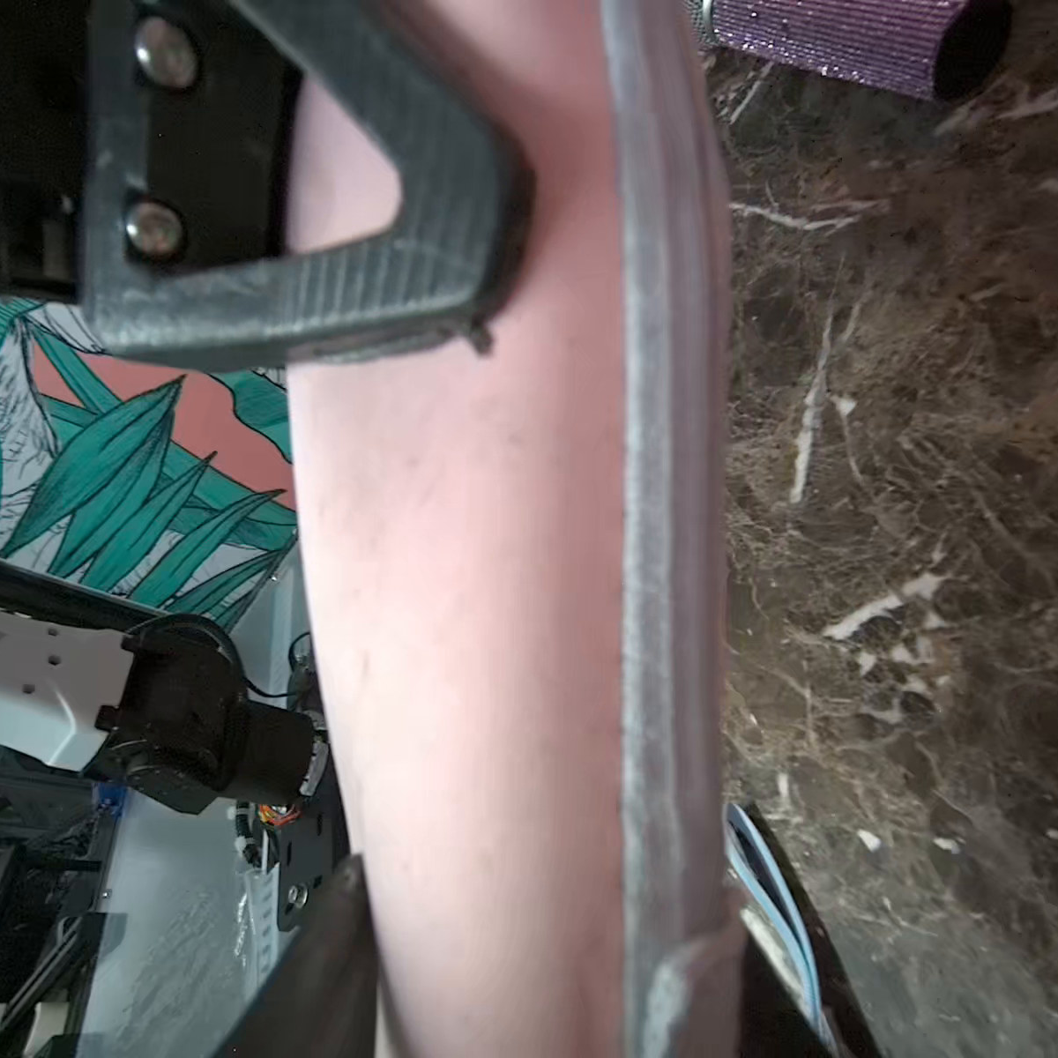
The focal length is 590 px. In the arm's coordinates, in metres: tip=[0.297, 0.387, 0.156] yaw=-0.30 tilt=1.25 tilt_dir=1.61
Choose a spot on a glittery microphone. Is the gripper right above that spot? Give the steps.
Glittery microphone: pixel (923, 49)
Going straight down, the gripper lands at: (850, 951)
Offset right in the image ≈ 0.134 m
Offset up in the image ≈ 0.279 m
Image right, in the arm's axes = (cos(yaw), sin(yaw)) = (cos(-0.30), sin(-0.30)) = (0.955, -0.296)
Image up, in the arm's axes = (-sin(yaw), cos(yaw)) = (0.296, 0.955)
Move = offset right × image right + offset up × image up = 0.134 × (0.955, -0.296) + 0.279 × (0.296, 0.955) = (0.211, 0.227) m
New position = tip + move = (0.297, 0.387) + (0.211, 0.227) = (0.508, 0.614) m
Length of the move = √(0.211² + 0.227²) = 0.310 m
Lined up (within 0.02 m)? 0.310 ≥ 0.02, so no
